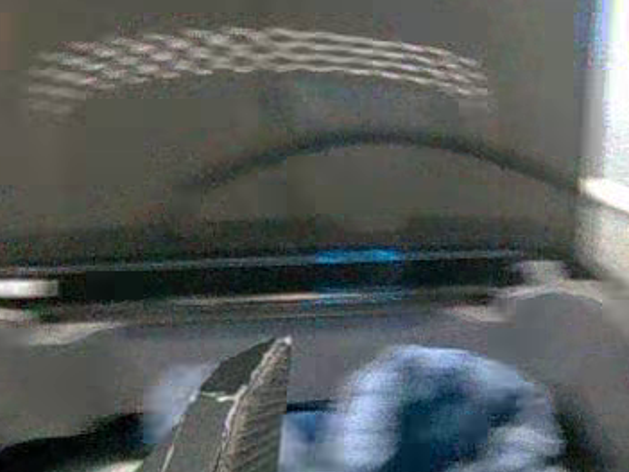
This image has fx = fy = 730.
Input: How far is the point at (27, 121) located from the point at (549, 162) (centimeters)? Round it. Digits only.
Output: 33
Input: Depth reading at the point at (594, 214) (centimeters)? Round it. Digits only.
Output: 48
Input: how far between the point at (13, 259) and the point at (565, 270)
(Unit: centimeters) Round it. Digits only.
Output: 36
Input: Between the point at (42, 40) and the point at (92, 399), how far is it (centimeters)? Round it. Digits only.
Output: 22
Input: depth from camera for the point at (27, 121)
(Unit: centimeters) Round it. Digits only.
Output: 47
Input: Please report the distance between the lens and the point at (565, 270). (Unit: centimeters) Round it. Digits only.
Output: 48
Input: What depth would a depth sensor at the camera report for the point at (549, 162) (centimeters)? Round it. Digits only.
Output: 48
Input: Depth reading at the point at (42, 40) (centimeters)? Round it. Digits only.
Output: 46
